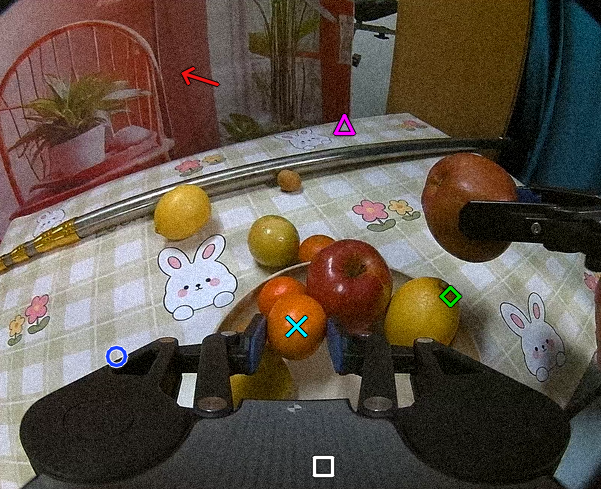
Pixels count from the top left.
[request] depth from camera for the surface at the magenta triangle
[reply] 50.8 centimeters
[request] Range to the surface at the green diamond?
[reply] 15.5 centimeters
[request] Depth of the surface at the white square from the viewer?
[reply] 4.2 centimeters
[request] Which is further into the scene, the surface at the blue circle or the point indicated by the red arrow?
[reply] the point indicated by the red arrow
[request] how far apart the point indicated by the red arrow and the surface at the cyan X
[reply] 58.8 centimeters
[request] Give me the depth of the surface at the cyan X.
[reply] 12.9 centimeters
